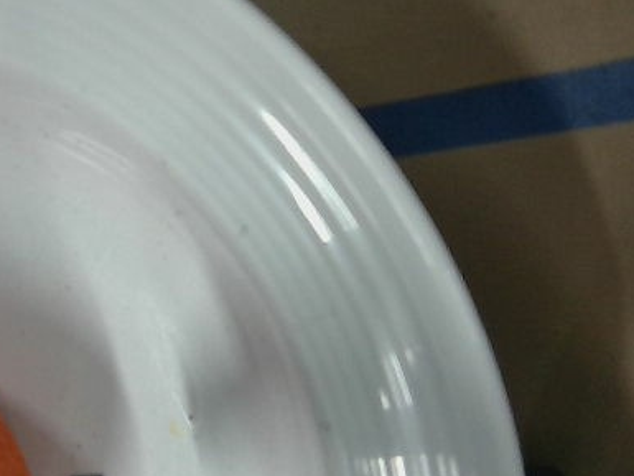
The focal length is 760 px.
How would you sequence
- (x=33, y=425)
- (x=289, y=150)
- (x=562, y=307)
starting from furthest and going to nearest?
1. (x=33, y=425)
2. (x=562, y=307)
3. (x=289, y=150)

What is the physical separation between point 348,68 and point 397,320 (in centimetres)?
4.7

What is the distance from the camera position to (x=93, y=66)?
121 millimetres

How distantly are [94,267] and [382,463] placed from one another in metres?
0.07

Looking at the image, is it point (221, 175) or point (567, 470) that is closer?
point (221, 175)

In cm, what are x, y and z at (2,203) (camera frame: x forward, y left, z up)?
(15.2, 6.4, 0.7)

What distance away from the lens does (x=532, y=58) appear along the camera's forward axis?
0.410ft

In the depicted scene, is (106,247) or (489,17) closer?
(489,17)

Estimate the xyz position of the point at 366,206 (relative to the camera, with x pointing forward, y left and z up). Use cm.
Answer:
(11.0, -0.7, 0.5)

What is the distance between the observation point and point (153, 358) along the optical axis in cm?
15.3

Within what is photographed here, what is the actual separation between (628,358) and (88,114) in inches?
3.97

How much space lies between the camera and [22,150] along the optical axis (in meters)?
0.14

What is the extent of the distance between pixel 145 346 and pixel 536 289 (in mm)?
75

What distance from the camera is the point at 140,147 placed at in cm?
12.6

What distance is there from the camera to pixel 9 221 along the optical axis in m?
0.15

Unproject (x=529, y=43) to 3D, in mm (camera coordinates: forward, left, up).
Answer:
(124, -34, 31)

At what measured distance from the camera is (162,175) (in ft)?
0.42

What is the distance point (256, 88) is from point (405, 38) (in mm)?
33

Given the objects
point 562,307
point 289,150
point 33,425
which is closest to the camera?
point 289,150

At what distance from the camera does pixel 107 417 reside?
0.16 meters

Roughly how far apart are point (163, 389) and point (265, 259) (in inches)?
1.88

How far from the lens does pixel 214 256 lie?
132mm

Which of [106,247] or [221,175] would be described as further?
[106,247]
